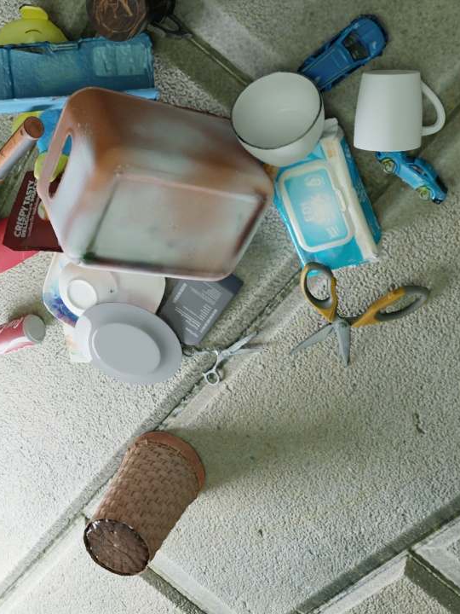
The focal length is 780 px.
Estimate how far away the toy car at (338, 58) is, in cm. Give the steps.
Endpoints: (312, 81), (382, 25)
Actual size ~ 11.1 cm
Size in pixels = sqrt((382 - 312)**2 + (81 - 25)**2) = 90 px
Distance = focal length * actual size / size in pixels = 780 * 11.1 / 90 = 96.2 cm
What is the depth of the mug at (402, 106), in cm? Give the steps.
Endpoints: (355, 113), (445, 113)
Actual size ~ 11.0 cm
Size in pixels = 445 - 355 = 90 px
Distance = focal length * actual size / size in pixels = 780 * 11.0 / 90 = 95.3 cm
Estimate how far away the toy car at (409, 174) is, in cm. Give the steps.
Endpoints: (378, 152), (443, 200)
Actual size ~ 10.3 cm
Size in pixels = sqrt((443 - 378)**2 + (200 - 152)**2) = 81 px
Distance = focal length * actual size / size in pixels = 780 * 10.3 / 81 = 99.2 cm
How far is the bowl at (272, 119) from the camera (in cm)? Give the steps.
Endpoints: (278, 71), (278, 167)
Actual size ~ 11.9 cm
Size in pixels = 167 - 71 = 96 px
Distance = focal length * actual size / size in pixels = 780 * 11.9 / 96 = 96.7 cm
